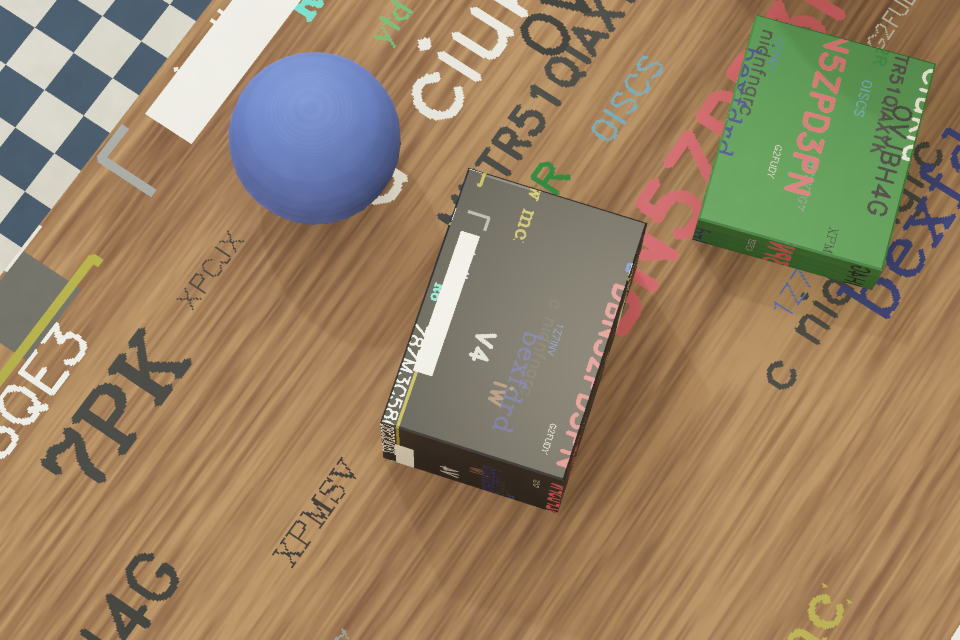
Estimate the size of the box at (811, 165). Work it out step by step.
Actual span ≈ 9.4 cm
Opposite edges: (784, 265), (847, 39)
Apparent span = sqrt((847 - 784)^2 + (265 - 39)^2) = 235 px
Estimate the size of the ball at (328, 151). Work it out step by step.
Actual span ≈ 6.6 cm
Opposite edges: (253, 77), (375, 198)
Apparent span = sqrt((375 - 253)^2 + (198 - 77)^2) = 172 px
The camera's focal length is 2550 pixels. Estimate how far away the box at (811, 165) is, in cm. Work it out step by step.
Depth = focal length * actual span / apparent span = 2550 * 9.4 / 235 = 102.0 cm
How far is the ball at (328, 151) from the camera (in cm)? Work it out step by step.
Depth = focal length * actual span / apparent span = 2550 * 6.6 / 172 = 97.8 cm
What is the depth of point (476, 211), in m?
0.959
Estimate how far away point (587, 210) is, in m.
0.960
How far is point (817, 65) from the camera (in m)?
1.011
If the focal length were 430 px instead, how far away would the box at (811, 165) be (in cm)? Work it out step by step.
Depth = focal length * actual span / apparent span = 430 * 9.4 / 235 = 17.2 cm
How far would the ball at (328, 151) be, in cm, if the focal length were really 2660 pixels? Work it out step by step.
Depth = focal length * actual span / apparent span = 2660 * 6.6 / 172 = 102.1 cm
